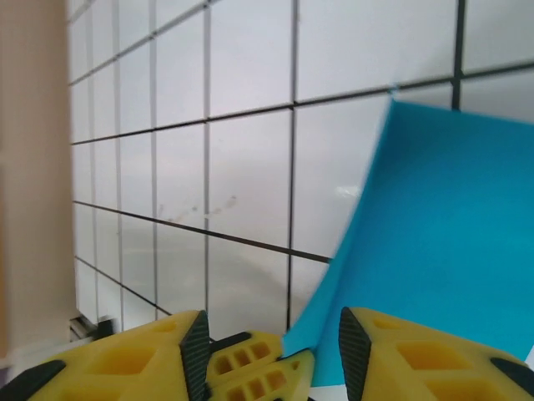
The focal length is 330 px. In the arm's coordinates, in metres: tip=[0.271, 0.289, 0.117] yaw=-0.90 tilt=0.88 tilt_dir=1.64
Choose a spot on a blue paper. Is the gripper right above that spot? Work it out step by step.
Blue paper: at (436, 250)
Spot straight below the gripper: (421, 266)
Gap right in the image ~ 0.007 m
Gap up in the image ~ 0.009 m
Image right, in the arm's axes = (cos(yaw), sin(yaw)) = (cos(-0.90), sin(-0.90)) = (0.622, -0.783)
Image up, in the arm's axes = (-sin(yaw), cos(yaw)) = (0.783, 0.622)
Move = gap right * image right + gap up * image up = 0.007 * (0.622, -0.783) + 0.009 * (0.783, 0.622) = (0.011, 0.000) m
Target = tip + move = (0.271, 0.289) + (0.011, 0.000) = (0.282, 0.289) m
Length of the move = sqrt(0.011**2 + 0.000**2) = 0.011 m
Lined up (within 0.02 m)? 0.011 < 0.02, so yes
